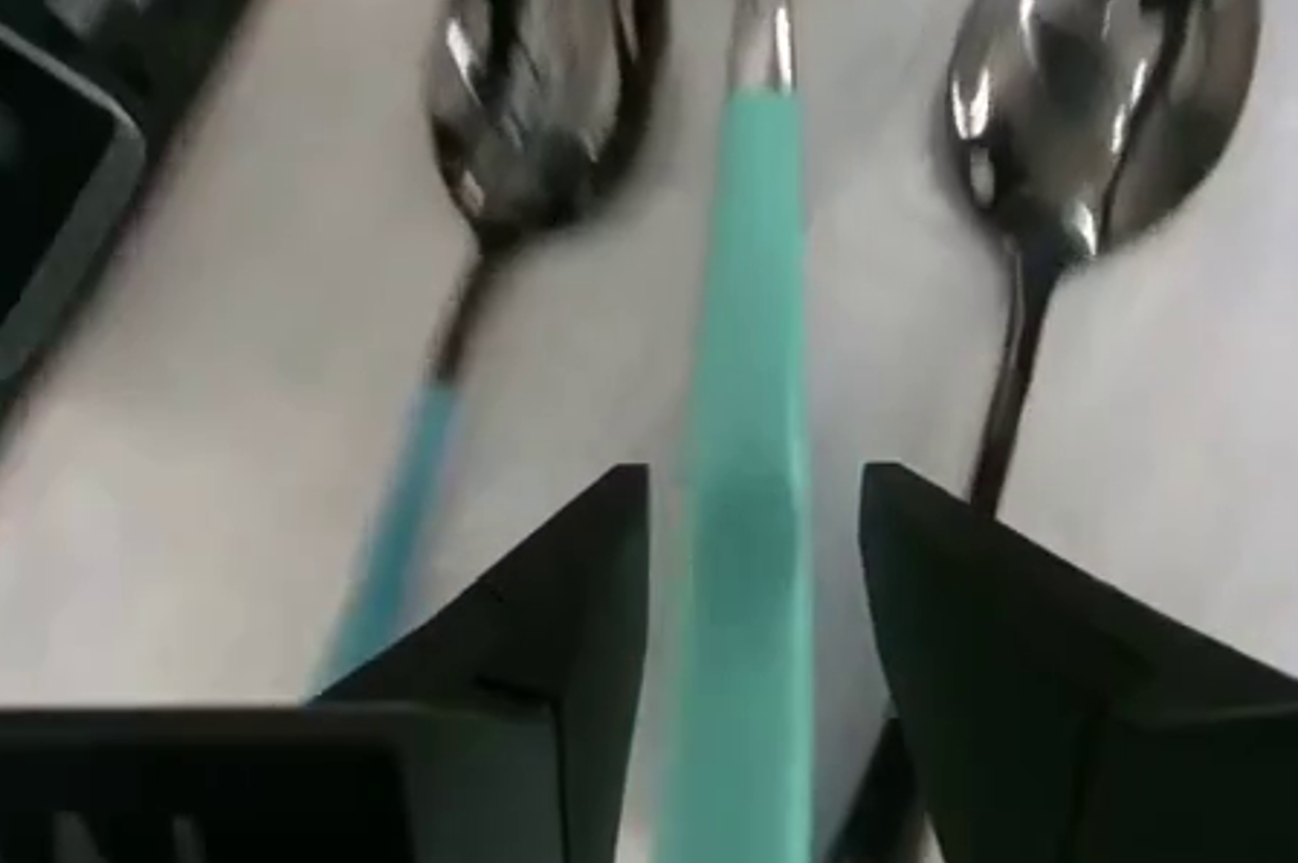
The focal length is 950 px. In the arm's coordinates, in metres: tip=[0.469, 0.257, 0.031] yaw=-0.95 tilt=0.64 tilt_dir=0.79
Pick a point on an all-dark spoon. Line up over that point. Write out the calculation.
All-dark spoon: pixel (1085, 99)
Going straight down, the gripper lands at: (786, 521)
Offset right in the picture ~ 0.039 m
Offset up in the picture ~ 0.052 m
Picture right, in the arm's axes = (cos(yaw), sin(yaw)) = (cos(-0.95), sin(-0.95)) = (0.582, -0.813)
Picture up, in the arm's axes = (-sin(yaw), cos(yaw)) = (0.813, 0.582)
Move = offset right * picture right + offset up * picture up = 0.039 * (0.582, -0.813) + 0.052 * (0.813, 0.582) = (0.065, -0.001) m
Target = tip + move = (0.469, 0.257) + (0.065, -0.001) = (0.534, 0.256) m
Distance to move = sqrt(0.065**2 + (-0.001)**2) = 0.065 m
Lined up before moving (within 0.02 m)? 0.065 >= 0.02, so no
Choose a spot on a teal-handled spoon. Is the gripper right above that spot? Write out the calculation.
Teal-handled spoon: pixel (746, 389)
Going straight down, the gripper lands at: (786, 521)
Offset right in the picture ~ -0.004 m
Offset up in the picture ~ 0.017 m
Picture right, in the arm's axes = (cos(yaw), sin(yaw)) = (cos(-0.95), sin(-0.95)) = (0.582, -0.813)
Picture up, in the arm's axes = (-sin(yaw), cos(yaw)) = (0.813, 0.582)
Move = offset right * picture right + offset up * picture up = -0.004 * (0.582, -0.813) + 0.017 * (0.813, 0.582) = (0.011, 0.013) m
Target = tip + move = (0.469, 0.257) + (0.011, 0.013) = (0.480, 0.270) m
Distance to move = sqrt(0.011**2 + 0.013**2) = 0.017 m
Lined up (within 0.02 m)? 0.017 < 0.02, so yes
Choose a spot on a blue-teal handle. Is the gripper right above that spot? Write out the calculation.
Blue-teal handle: pixel (401, 528)
Going straight down, the gripper lands at: (786, 521)
Offset right in the picture ~ -0.049 m
Offset up in the picture ~ 0.000 m
Picture right, in the arm's axes = (cos(yaw), sin(yaw)) = (cos(-0.95), sin(-0.95)) = (0.582, -0.813)
Picture up, in the arm's axes = (-sin(yaw), cos(yaw)) = (0.813, 0.582)
Move = offset right * picture right + offset up * picture up = -0.049 * (0.582, -0.813) + 0.000 * (0.813, 0.582) = (-0.029, 0.040) m
Target = tip + move = (0.469, 0.257) + (-0.029, 0.040) = (0.440, 0.297) m
Distance to move = sqrt((-0.029)**2 + 0.040**2) = 0.049 m
Lined up (within 0.02 m)? 0.049 >= 0.02, so no
